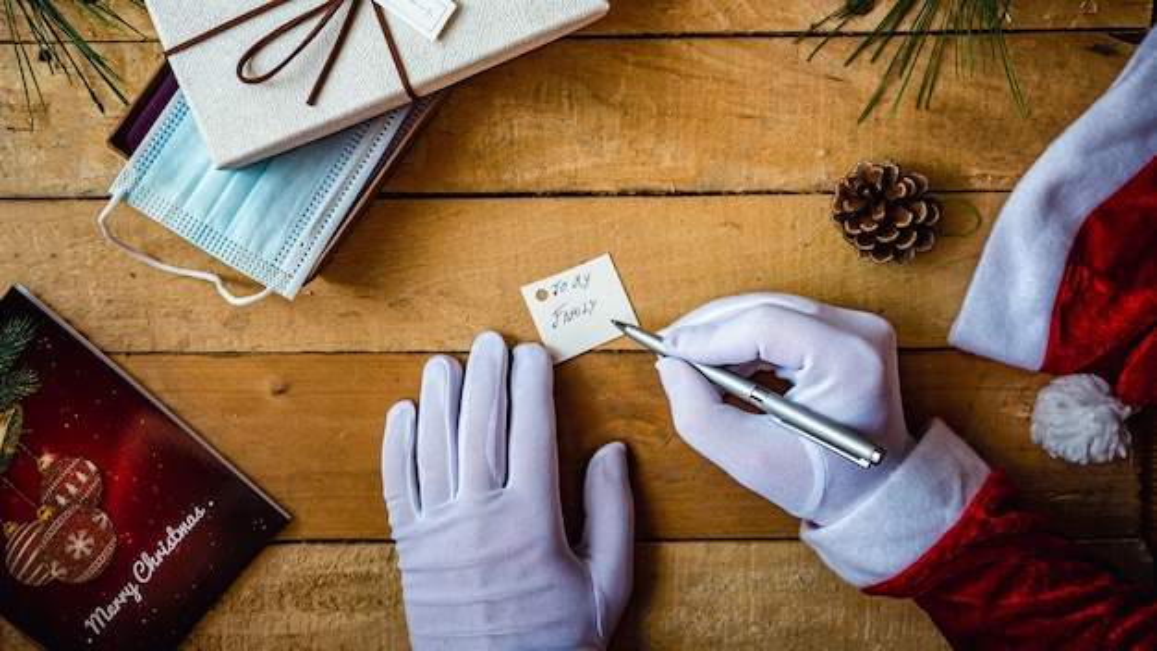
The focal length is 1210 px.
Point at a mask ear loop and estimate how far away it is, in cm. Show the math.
Position in the image: (170, 267)
Endpoints: (97, 217), (252, 304)
Apparent size = sqrt((252 - 97)^2 + (304 - 217)^2) = 178 px
Real size: about 8.2 cm
Depth = focal length * real size / apparent size = 1210 * 8.2 / 178 = 55.7 cm
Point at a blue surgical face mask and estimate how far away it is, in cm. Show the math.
Position in the image: (250, 198)
Endpoints: (102, 213), (368, 180)
Apparent size = sqrt((368 - 102)^2 + (213 - 180)^2) = 268 px
Real size: about 12.2 cm
Depth = focal length * real size / apparent size = 1210 * 12.2 / 268 = 55.1 cm
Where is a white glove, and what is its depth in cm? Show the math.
Position in the image: (819, 383)
Endpoints: (671, 324), (899, 463)
Apparent size = sqrt((899 - 671)^2 + (463 - 324)^2) = 267 px
Real size: about 12.2 cm
Depth = focal length * real size / apparent size = 1210 * 12.2 / 267 = 55.3 cm
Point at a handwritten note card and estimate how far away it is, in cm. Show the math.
Position in the image: (579, 307)
Endpoints: (538, 331), (621, 283)
Apparent size = sqrt((621 - 538)^2 + (331 - 283)^2) = 96 px
Real size: about 4.6 cm
Depth = focal length * real size / apparent size = 1210 * 4.6 / 96 = 58.0 cm
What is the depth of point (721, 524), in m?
0.593
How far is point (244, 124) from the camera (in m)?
0.528
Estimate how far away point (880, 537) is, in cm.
55.0
